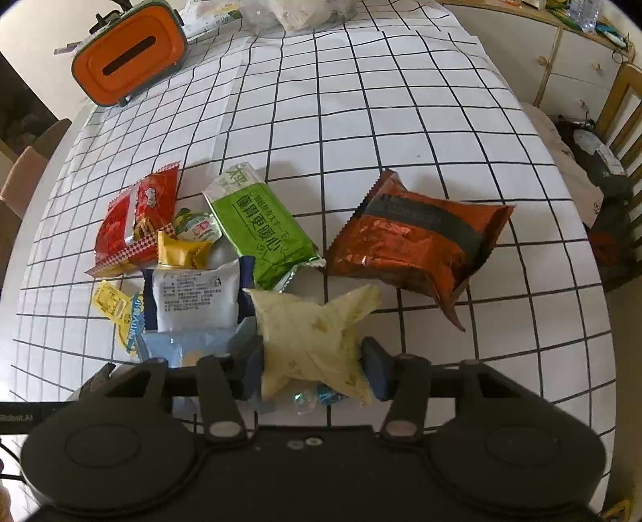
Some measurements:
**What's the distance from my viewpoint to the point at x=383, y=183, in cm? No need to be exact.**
19cm

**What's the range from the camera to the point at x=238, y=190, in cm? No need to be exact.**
22cm

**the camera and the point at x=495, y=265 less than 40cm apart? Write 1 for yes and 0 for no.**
1

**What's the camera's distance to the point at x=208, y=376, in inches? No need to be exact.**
3in

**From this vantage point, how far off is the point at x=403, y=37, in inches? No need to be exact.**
12in

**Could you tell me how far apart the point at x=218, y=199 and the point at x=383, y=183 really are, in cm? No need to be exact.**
12cm

